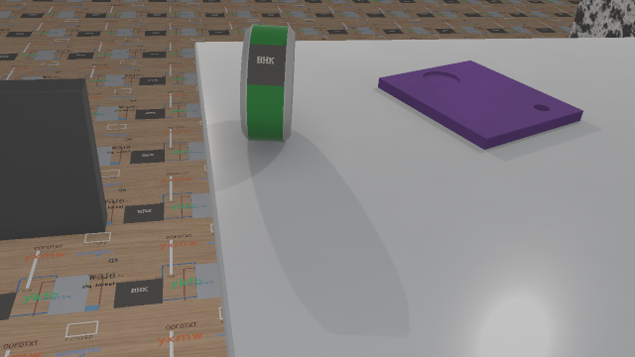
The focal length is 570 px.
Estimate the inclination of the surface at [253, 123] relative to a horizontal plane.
About 71 degrees.
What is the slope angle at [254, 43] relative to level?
About 27 degrees.
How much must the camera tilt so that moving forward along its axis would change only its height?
About 58 degrees.
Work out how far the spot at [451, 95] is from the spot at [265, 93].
About 203 mm.
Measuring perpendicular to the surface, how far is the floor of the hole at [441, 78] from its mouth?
About 3 mm.
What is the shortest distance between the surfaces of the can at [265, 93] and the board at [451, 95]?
About 109 mm.
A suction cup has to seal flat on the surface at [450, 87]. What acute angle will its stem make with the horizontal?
About 84 degrees.
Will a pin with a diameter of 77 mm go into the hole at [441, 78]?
No.
